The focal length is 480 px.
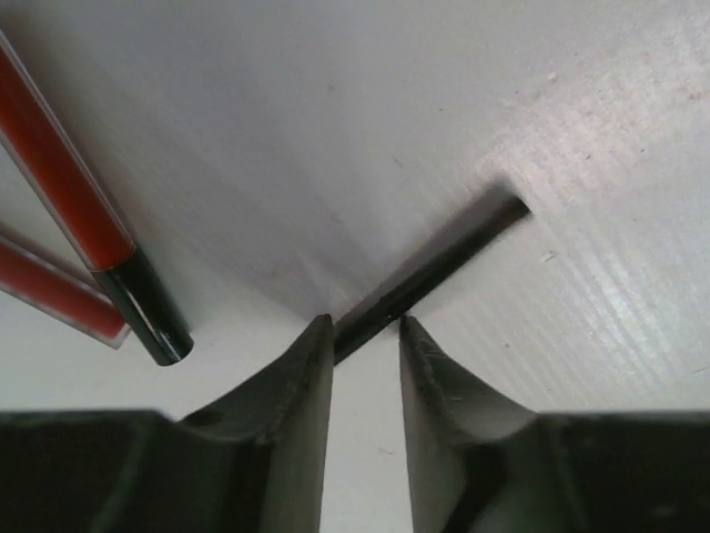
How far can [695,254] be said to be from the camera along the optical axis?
0.409 ft

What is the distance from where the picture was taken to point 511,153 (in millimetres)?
114

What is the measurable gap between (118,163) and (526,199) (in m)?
0.11

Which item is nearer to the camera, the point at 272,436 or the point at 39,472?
the point at 39,472

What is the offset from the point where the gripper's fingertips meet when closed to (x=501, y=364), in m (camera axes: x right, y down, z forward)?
(0.045, 0.014, 0.006)

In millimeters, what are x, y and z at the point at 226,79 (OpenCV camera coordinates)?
(-29, -43, 111)

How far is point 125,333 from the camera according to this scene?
6.00 inches

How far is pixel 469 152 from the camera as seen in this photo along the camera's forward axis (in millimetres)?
115

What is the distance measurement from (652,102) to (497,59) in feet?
0.12

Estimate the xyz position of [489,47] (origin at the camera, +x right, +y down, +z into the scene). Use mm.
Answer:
(29, -47, 101)

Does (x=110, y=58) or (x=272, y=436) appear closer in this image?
(x=272, y=436)

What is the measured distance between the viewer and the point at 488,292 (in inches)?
5.48

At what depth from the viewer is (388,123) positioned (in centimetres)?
11.3

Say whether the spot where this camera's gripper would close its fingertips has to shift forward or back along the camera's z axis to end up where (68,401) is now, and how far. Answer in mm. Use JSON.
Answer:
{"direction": "forward", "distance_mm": 41}

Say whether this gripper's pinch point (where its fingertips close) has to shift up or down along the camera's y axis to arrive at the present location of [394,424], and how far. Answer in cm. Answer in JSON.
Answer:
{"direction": "down", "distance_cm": 4.2}

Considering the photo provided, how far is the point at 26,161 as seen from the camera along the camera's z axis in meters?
0.12

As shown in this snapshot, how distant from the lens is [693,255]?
0.410 feet

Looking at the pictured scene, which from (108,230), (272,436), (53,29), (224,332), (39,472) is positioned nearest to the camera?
(39,472)

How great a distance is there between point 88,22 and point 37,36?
0.043ft

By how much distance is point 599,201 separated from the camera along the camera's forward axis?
119 mm

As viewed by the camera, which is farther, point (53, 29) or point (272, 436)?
point (53, 29)

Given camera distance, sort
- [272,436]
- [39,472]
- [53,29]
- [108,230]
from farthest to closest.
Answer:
[108,230] → [53,29] → [272,436] → [39,472]

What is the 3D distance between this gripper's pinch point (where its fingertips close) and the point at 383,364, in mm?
20

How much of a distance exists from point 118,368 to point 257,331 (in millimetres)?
59

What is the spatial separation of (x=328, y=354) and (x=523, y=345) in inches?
2.53

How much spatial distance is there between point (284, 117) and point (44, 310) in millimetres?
97

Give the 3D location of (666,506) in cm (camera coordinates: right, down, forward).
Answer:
(2.0, 1.6, 3.0)
